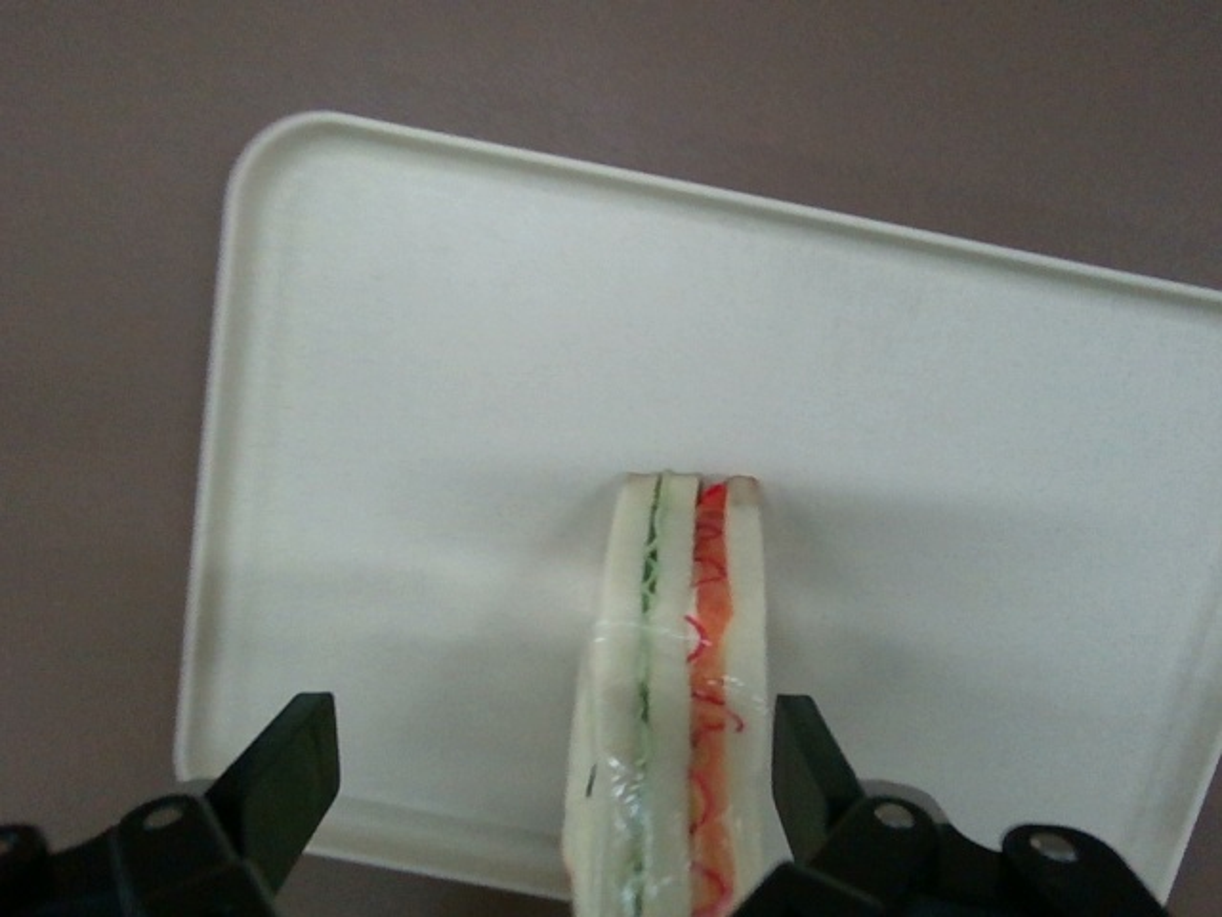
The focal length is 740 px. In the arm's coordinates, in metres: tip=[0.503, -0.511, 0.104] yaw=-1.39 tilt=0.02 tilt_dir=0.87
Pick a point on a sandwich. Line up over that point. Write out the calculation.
Sandwich: pixel (673, 705)
Spot straight below the gripper: (585, 568)
Gap right in the picture ≈ 0.026 m
Gap up in the picture ≈ -0.012 m
Picture right, in the arm's axes = (cos(yaw), sin(yaw)) = (cos(-1.39), sin(-1.39)) = (0.180, -0.984)
Picture up, in the arm's axes = (-sin(yaw), cos(yaw)) = (0.984, 0.180)
Move = gap right × picture right + gap up × picture up = 0.026 × (0.180, -0.984) + (-0.012) × (0.984, 0.180) = (-0.007, -0.028) m
Goal = tip + move = (0.503, -0.511) + (-0.007, -0.028) = (0.496, -0.539) m
Length of the move = √((-0.007)² + (-0.028)²) = 0.029 m
Lined up before moving (within 0.02 m)? 0.029 ≥ 0.02, so no
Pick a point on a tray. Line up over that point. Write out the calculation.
Tray: pixel (422, 423)
Spot straight below the gripper: (585, 568)
Gap right in the picture ≈ -0.057 m
Gap up in the picture ≈ 0.054 m
Picture right, in the arm's axes = (cos(yaw), sin(yaw)) = (cos(-1.39), sin(-1.39)) = (0.180, -0.984)
Picture up, in the arm's axes = (-sin(yaw), cos(yaw)) = (0.984, 0.180)
Move = gap right × picture right + gap up × picture up = -0.057 × (0.180, -0.984) + 0.054 × (0.984, 0.180) = (0.043, 0.066) m
Goal = tip + move = (0.503, -0.511) + (0.043, 0.066) = (0.546, -0.445) m
Length of the move = √(0.043² + 0.066²) = 0.079 m
Lined up before moving (within 0.02 m)? 0.079 ≥ 0.02, so no
